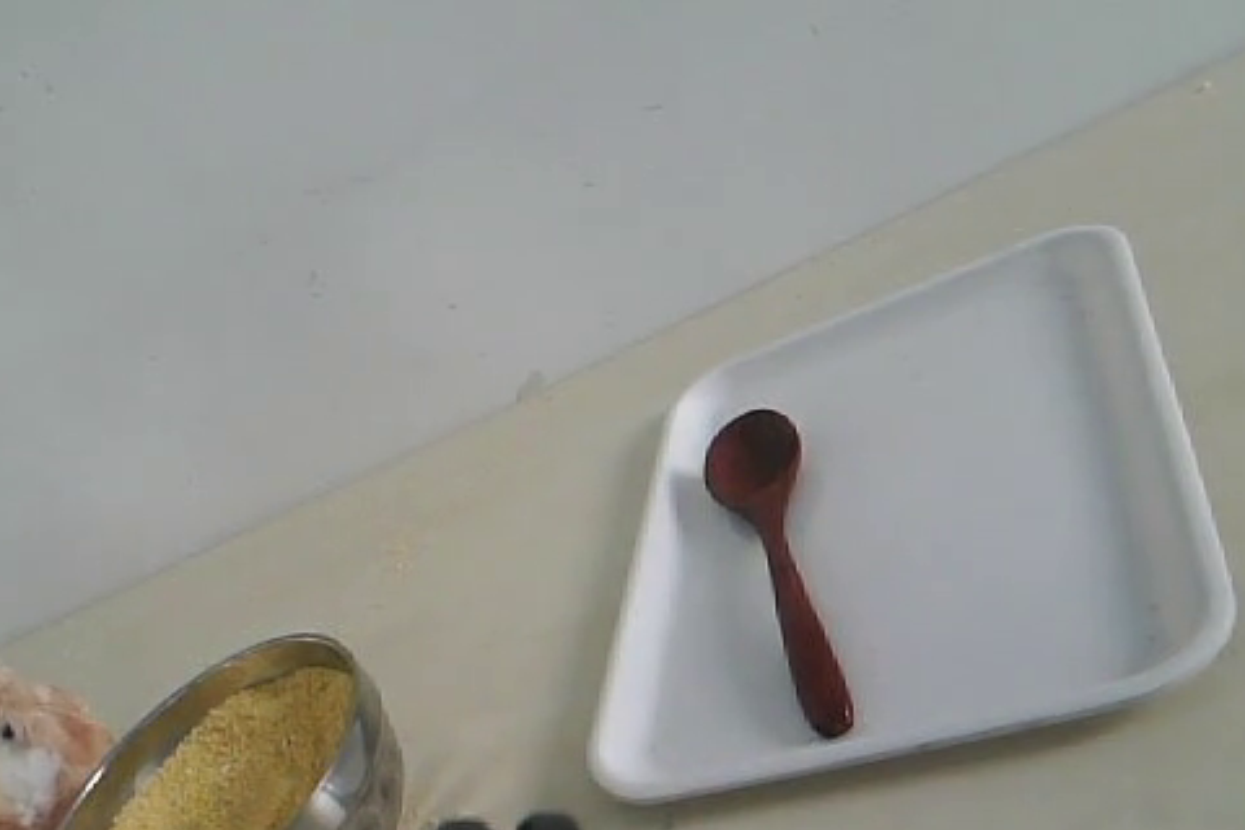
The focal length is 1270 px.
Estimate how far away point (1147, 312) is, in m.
0.45
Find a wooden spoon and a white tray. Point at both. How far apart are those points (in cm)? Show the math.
Wooden spoon: pixel (756, 455), depth: about 50.8 cm
White tray: pixel (1010, 551), depth: about 40.7 cm
Gap across the image: about 7.3 cm
Depth gap = 50.8 - 40.7 = 10.1 cm
Total distance = sqrt(gap across the image^2 + depth gap^2) = sqrt(7.3^2 + 10.1^2) = 12.5 cm
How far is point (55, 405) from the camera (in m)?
0.76
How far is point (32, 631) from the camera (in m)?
0.88
